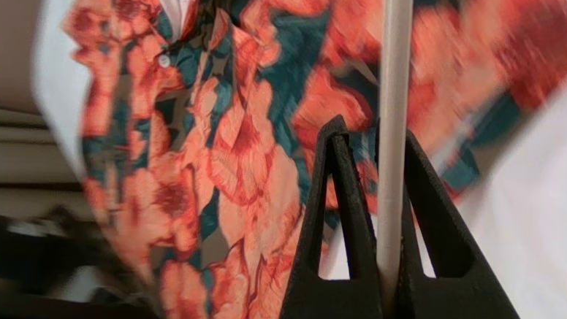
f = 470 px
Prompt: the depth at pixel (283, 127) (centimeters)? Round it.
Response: 31 cm

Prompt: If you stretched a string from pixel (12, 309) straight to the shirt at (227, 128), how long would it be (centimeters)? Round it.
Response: 29 cm

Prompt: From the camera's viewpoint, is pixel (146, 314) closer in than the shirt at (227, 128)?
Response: Nope

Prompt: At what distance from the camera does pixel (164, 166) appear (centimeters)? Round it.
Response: 45 cm

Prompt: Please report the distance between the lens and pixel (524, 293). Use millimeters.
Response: 186 mm

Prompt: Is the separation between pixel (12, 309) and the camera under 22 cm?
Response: Nope

